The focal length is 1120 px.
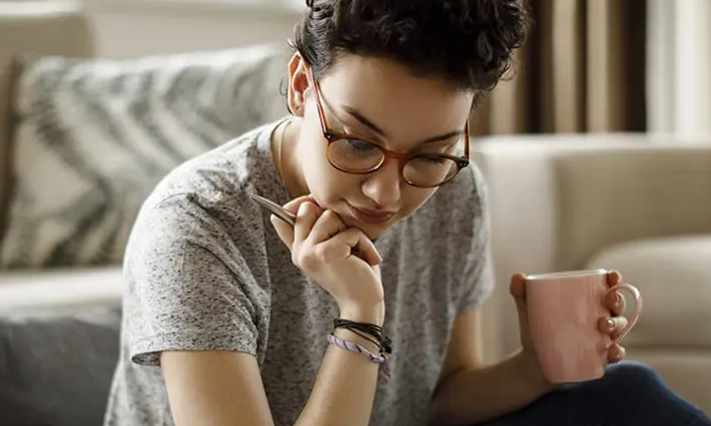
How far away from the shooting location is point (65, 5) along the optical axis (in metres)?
2.42

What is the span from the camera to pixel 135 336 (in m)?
1.09

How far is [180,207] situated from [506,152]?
1.30 meters

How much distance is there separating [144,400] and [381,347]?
0.91 feet

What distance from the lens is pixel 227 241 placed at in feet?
3.55

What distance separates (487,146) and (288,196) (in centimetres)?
131

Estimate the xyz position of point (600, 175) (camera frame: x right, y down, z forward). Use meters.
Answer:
(0.50, -0.08, 2.26)

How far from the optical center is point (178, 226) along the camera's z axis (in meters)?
1.06

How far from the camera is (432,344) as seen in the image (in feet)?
4.38

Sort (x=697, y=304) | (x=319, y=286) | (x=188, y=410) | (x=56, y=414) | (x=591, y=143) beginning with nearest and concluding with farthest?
(x=188, y=410) → (x=319, y=286) → (x=56, y=414) → (x=697, y=304) → (x=591, y=143)

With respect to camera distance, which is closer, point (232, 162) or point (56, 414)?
point (232, 162)

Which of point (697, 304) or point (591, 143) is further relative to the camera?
point (591, 143)

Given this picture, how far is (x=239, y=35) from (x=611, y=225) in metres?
1.32

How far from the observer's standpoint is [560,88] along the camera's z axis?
3270mm

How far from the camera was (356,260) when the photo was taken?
104 centimetres

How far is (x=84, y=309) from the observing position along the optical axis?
163 cm

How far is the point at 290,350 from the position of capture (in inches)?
46.8

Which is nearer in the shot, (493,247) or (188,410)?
(188,410)

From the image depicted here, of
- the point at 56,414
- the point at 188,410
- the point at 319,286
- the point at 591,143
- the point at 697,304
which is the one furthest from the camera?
the point at 591,143

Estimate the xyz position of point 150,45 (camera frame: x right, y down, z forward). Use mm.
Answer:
(-533, -436, 2937)

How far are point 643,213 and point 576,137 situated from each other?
28 centimetres

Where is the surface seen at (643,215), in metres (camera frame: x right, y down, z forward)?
(0.60, 0.01, 2.33)

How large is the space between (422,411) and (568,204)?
969mm
